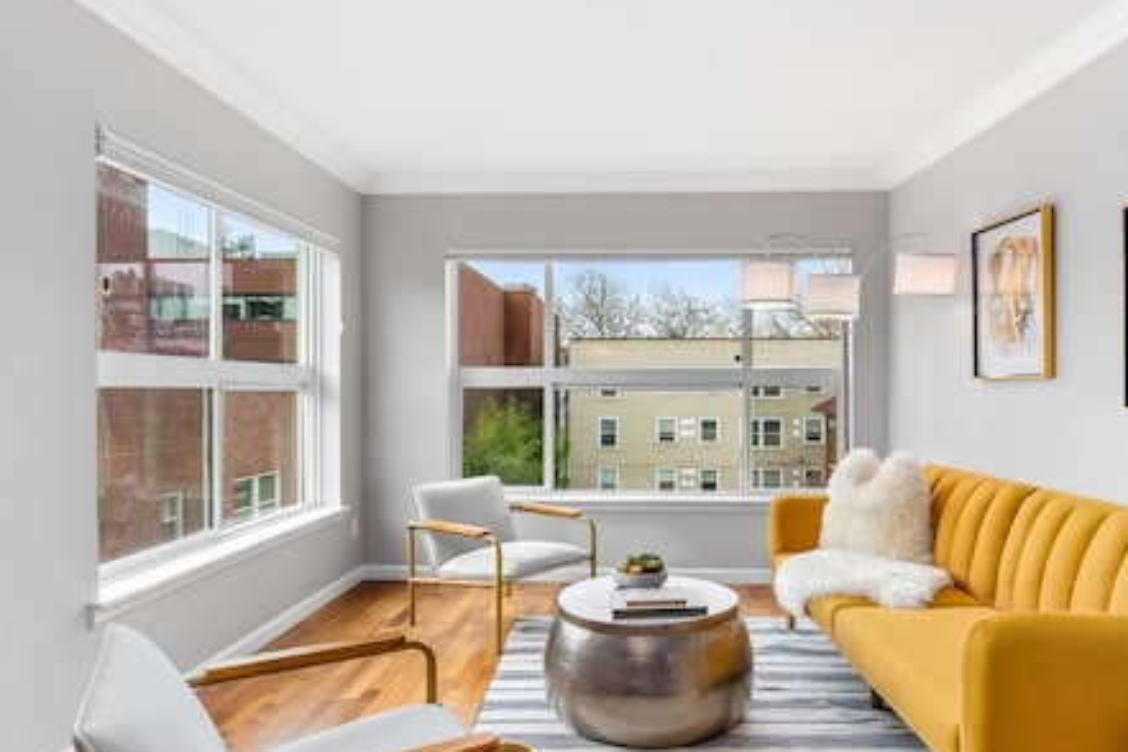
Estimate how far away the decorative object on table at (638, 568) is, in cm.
318.5
